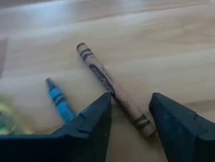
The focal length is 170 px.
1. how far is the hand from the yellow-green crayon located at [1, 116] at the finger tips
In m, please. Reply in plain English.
From the end effector fingertips to the yellow-green crayon located at [1, 116] it is 0.080 metres.
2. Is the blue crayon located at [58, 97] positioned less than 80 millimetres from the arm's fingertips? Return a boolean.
true
